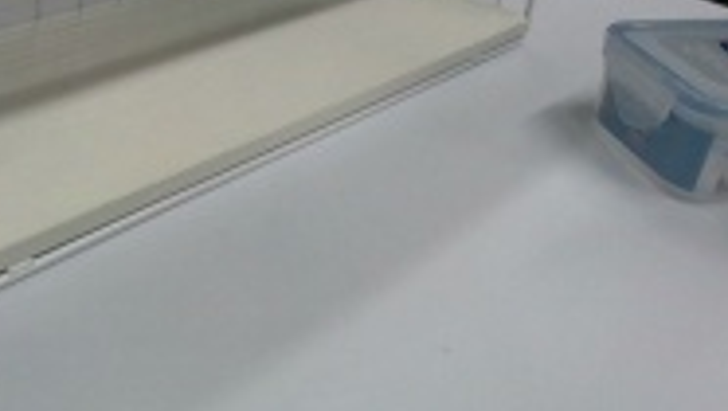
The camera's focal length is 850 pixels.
Input: Can you tell how far point (647, 107) is from the camera in centimetres?
Output: 38.3
Input: How far is point (726, 401) from me, looking through this camera in centimetres?
Output: 28.5
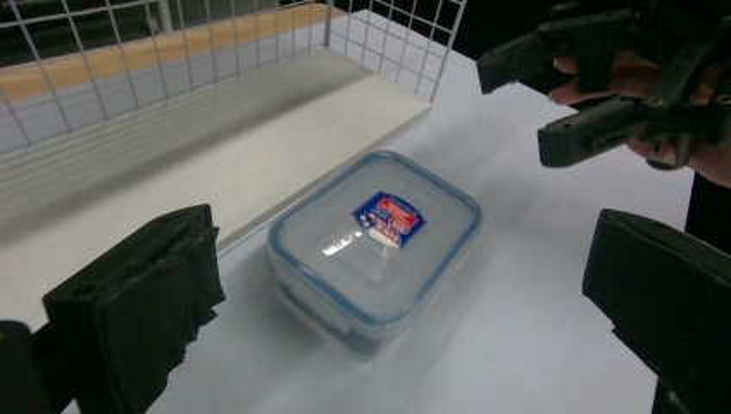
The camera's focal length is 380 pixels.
Input: Can you tell how far the box near (374, 245) is from the camera in centimetres?
Output: 21.0
Input: How far is the low white board near (216, 138) from me, looking through this camera in centimetres?
Output: 30.2
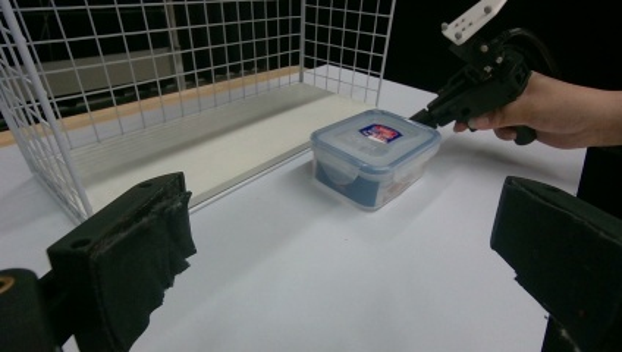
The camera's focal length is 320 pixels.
Input: Can you tell how far the box near (376, 154) is from the camera in centimetres?
Output: 28.9
Input: How far is point (486, 170) from me, looking through this camera in centimetres?
Output: 37.5
